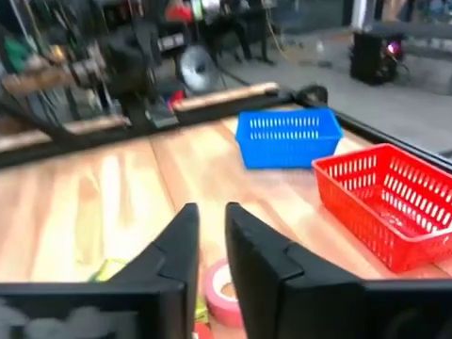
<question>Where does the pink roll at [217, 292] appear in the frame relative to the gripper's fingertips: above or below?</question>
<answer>below</answer>
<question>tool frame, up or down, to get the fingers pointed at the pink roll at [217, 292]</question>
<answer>down</answer>
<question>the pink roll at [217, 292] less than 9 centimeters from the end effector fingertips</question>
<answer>no</answer>
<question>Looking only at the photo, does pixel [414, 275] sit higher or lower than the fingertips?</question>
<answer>lower</answer>
